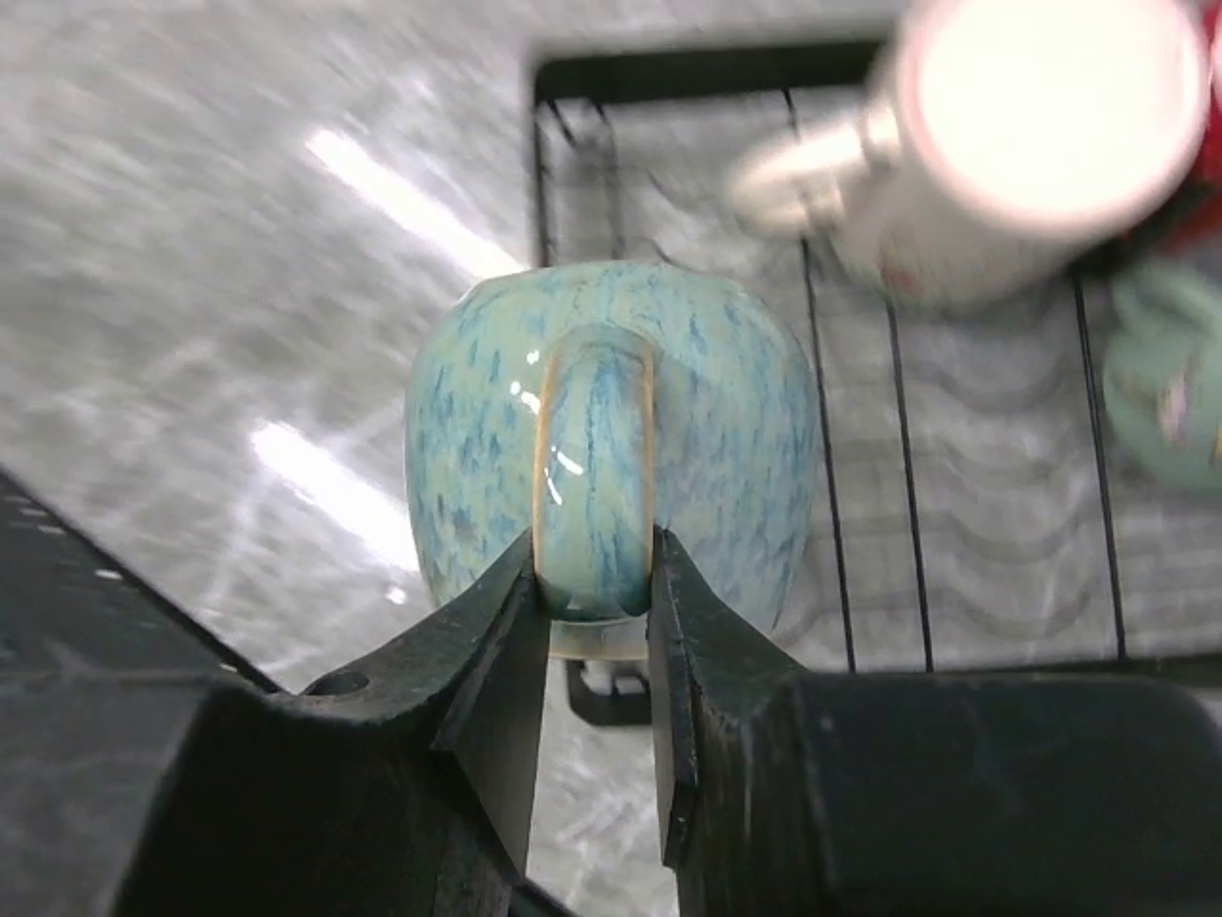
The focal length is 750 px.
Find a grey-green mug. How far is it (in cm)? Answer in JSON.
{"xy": [1165, 352], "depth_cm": 31.5}
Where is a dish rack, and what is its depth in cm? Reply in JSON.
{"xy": [986, 539], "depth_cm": 34.9}
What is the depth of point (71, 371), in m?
0.387
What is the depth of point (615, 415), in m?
0.120
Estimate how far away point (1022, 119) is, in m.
0.241
